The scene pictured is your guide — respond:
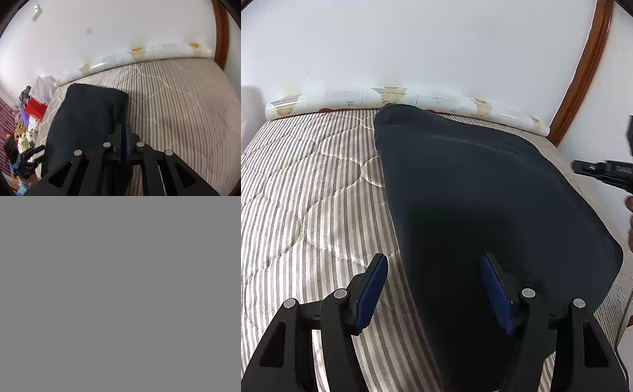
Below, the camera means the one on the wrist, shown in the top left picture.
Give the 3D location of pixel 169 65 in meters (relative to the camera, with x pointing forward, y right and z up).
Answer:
(0.272, 0.158, 0.123)

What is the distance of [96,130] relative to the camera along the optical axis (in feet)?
0.50

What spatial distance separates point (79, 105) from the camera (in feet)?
0.72

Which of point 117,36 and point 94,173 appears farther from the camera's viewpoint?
point 117,36

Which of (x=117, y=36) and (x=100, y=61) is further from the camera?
(x=100, y=61)

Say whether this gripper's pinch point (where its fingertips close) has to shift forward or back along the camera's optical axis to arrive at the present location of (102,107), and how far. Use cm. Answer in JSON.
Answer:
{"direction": "forward", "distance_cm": 5.3}

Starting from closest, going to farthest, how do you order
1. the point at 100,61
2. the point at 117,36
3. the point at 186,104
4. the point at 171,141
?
the point at 171,141
the point at 186,104
the point at 117,36
the point at 100,61

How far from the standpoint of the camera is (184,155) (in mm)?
125

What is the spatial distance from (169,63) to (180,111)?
0.611 feet

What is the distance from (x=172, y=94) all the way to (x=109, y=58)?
28.4 cm

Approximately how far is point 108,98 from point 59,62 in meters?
0.46

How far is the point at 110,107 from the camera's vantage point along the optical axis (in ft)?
0.59

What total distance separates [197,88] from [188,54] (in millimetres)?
171

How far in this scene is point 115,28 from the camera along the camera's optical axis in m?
0.28

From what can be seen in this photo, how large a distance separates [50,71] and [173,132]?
2.348ft

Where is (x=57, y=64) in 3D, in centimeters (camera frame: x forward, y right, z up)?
(42.7, -39.0, 22.7)

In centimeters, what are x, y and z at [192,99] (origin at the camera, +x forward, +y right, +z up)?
(18.0, 16.6, 0.6)

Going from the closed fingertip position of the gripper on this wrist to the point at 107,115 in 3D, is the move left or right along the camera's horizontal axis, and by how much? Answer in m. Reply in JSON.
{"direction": "left", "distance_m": 0.028}

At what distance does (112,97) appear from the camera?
0.20 meters

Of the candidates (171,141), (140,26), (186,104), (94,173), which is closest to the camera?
(94,173)

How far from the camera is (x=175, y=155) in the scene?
60 millimetres

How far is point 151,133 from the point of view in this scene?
17.7 cm

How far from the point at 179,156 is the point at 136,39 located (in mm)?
396

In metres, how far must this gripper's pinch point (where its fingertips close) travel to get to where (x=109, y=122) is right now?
0.04

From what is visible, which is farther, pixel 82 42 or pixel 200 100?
pixel 82 42

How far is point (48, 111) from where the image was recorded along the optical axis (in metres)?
0.40

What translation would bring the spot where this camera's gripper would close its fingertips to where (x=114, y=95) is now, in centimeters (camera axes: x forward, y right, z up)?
(6.9, -1.9, 5.0)
